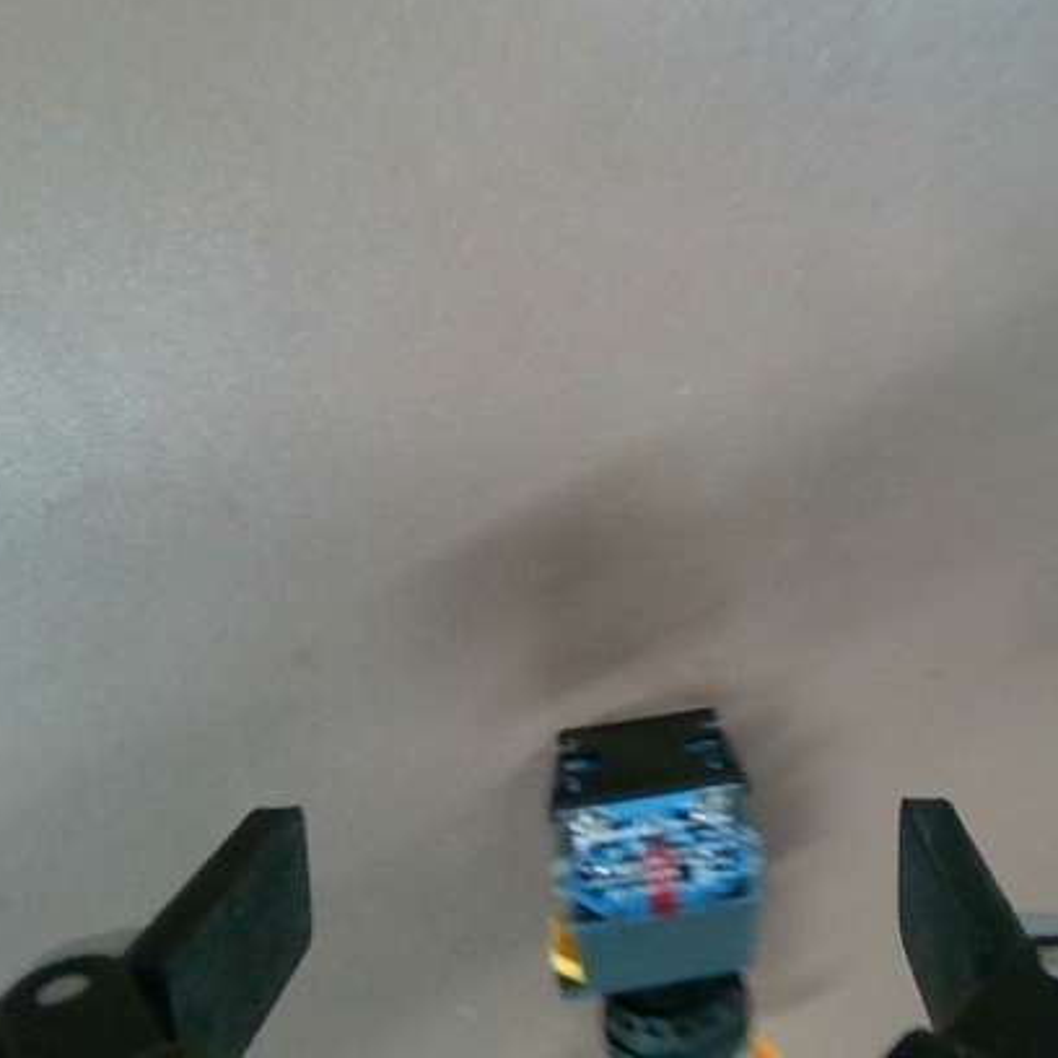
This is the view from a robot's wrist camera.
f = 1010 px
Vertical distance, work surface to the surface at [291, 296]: 0.0 centimetres
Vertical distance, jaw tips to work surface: 3.4 centimetres
